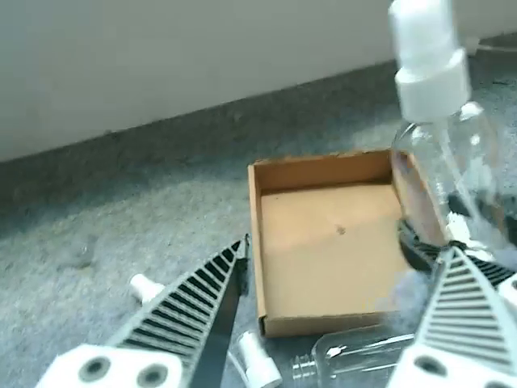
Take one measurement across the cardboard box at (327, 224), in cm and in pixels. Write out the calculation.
True size ≈ 16.0 cm
Edges: (322, 156), (335, 331)
Size in pixels = √((335 − 322)² + (331 − 156)²) = 175 px
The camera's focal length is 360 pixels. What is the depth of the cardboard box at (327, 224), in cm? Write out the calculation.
Distance = focal length × true size ÷ size in pixels = 360 × 16.0 ÷ 175 = 32.9 cm
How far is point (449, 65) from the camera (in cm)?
14.5
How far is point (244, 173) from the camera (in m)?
0.40
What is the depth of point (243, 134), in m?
0.44
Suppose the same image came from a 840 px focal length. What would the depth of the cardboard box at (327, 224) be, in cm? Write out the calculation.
Distance = focal length × true size ÷ size in pixels = 840 × 16.0 ÷ 175 = 76.8 cm
